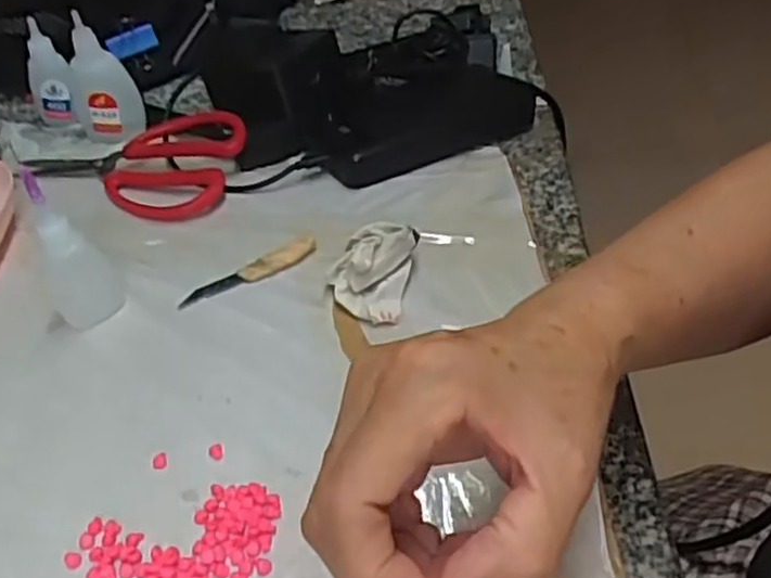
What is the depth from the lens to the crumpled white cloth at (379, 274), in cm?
41.2
